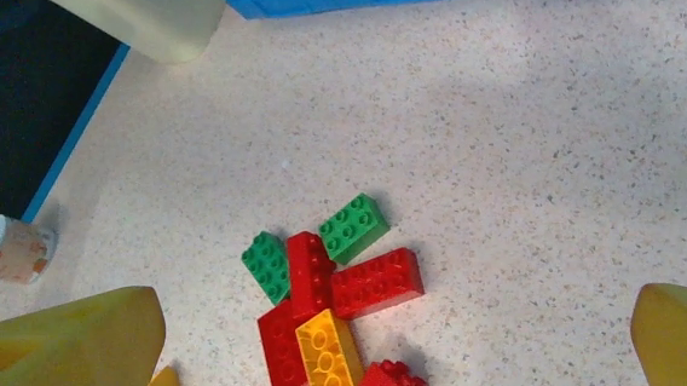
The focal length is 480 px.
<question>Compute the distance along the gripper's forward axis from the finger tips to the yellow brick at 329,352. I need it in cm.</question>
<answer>15.5 cm.</answer>
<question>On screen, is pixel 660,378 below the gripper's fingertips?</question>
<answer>Yes.</answer>
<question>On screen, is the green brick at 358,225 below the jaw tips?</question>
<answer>No.</answer>
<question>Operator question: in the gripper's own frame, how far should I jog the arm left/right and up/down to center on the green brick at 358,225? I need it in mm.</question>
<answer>Left: 25 mm, down: 149 mm.</answer>
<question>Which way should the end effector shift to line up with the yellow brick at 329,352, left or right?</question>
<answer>Left.</answer>
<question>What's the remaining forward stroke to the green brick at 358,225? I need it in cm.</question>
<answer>22.4 cm.</answer>
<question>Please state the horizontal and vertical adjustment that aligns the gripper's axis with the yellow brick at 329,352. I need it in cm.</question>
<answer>Left: 4.3 cm, down: 20.4 cm.</answer>
